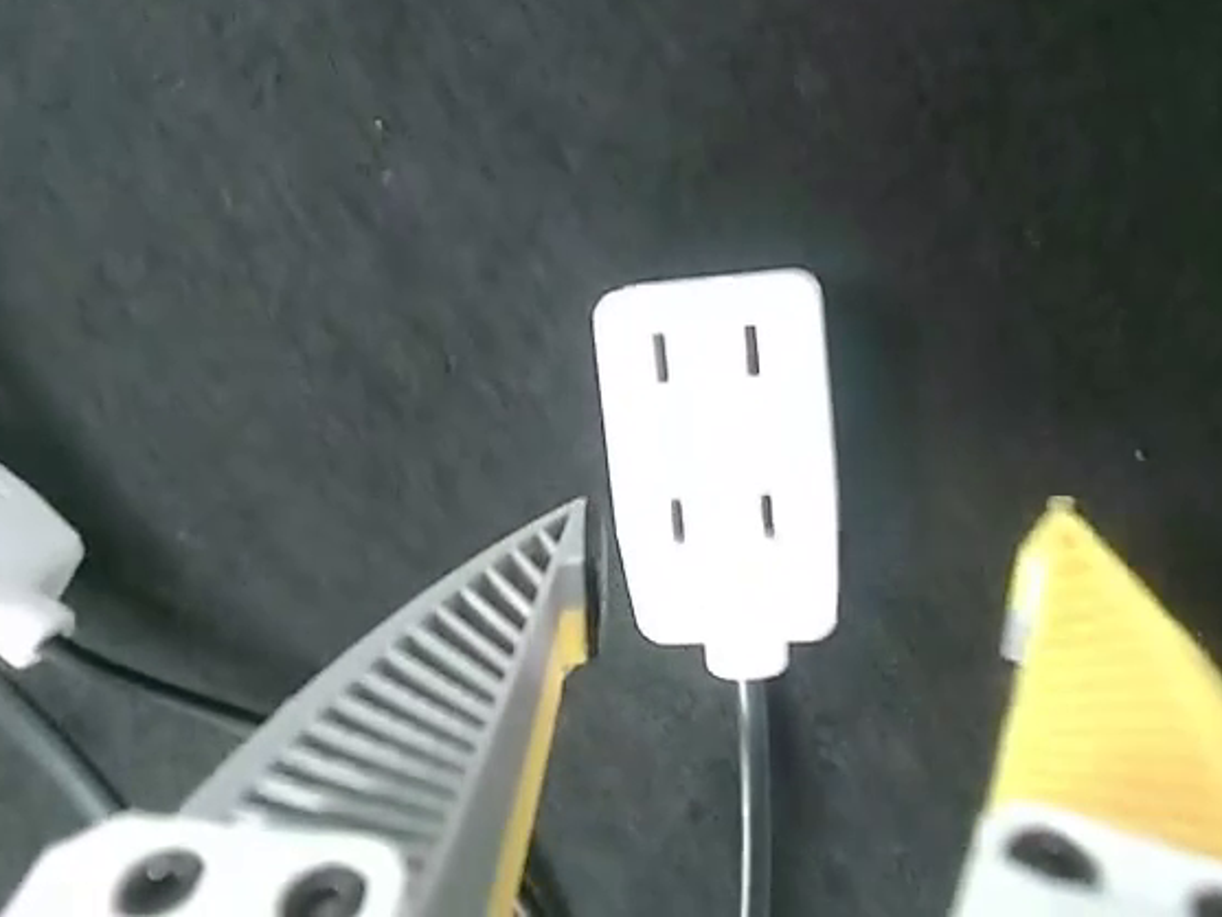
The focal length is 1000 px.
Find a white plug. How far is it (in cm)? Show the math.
Position in the image: (25, 553)
Edges: (26, 485), (26, 665)
Size in the image = 665 - 485 = 180 px
Actual size: about 3.0 cm
Distance = focal length * actual size / size in the image = 1000 * 3.0 / 180 = 16.7 cm
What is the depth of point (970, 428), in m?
0.142
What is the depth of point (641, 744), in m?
0.156
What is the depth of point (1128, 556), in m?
0.140
